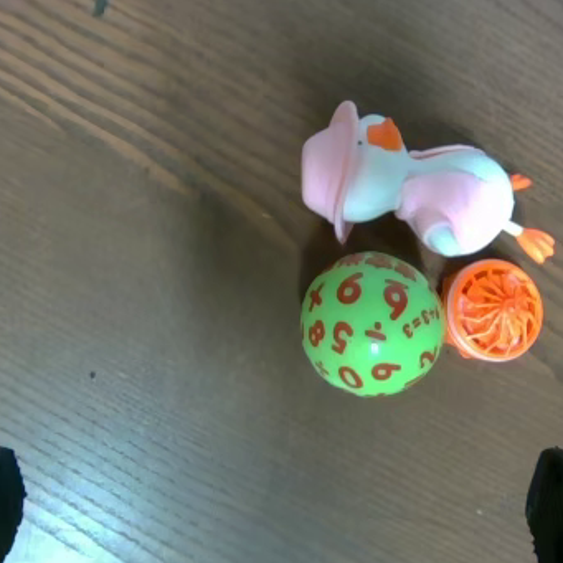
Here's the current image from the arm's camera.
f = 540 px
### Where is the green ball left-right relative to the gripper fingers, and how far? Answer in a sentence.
To be in line with the green ball, the fingertips should slide 1.8 inches to the right.

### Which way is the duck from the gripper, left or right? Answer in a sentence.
Aligning the TCP with the duck requires a shift to the right.

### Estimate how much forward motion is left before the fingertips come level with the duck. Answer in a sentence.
To be level with the duck, the gripper must still advance 6.9 inches.

